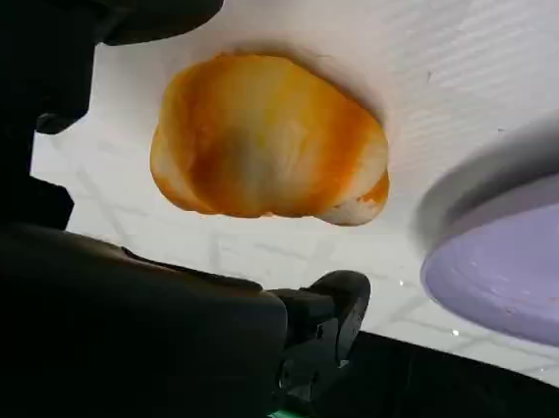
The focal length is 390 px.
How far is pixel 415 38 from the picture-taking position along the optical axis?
4.60 inches

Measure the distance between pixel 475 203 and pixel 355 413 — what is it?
69.2 centimetres

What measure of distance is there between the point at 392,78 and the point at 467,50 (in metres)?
0.025

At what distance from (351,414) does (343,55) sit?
2.526ft

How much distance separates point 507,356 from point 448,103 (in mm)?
373

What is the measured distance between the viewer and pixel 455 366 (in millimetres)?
776

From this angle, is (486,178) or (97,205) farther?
(97,205)

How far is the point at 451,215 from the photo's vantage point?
0.195 meters

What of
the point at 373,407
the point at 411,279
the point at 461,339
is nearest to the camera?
the point at 411,279

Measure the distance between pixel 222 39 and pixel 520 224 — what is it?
0.158 meters

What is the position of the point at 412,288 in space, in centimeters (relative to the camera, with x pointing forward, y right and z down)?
(30.1, 10.5, 6.3)

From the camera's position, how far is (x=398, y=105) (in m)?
0.142

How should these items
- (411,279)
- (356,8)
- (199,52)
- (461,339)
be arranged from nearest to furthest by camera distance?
(356,8) → (199,52) → (411,279) → (461,339)

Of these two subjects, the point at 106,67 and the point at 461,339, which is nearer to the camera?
the point at 106,67

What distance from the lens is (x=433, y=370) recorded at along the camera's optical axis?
0.775 metres

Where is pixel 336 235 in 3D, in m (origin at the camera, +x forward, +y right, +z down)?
(0.254, 0.038, 0.018)

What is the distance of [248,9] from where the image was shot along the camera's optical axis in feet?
0.411

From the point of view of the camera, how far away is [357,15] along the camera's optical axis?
11.6 centimetres

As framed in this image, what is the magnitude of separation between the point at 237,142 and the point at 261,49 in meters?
0.042

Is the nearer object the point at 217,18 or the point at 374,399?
the point at 217,18

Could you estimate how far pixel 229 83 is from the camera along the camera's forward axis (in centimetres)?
11.8

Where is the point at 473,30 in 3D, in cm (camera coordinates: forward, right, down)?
(10.9, 5.7, -5.2)

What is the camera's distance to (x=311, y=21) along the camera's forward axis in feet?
0.399
